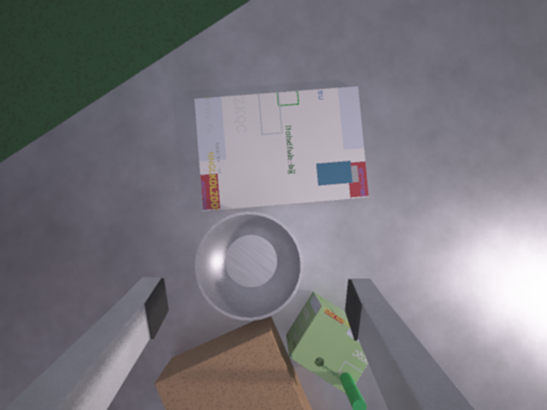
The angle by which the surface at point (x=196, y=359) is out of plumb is 0 deg.
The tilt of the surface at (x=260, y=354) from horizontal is 0 deg.
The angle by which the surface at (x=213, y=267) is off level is 47 deg.
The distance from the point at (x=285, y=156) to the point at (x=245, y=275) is 15 cm.
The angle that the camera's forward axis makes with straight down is 2 deg.
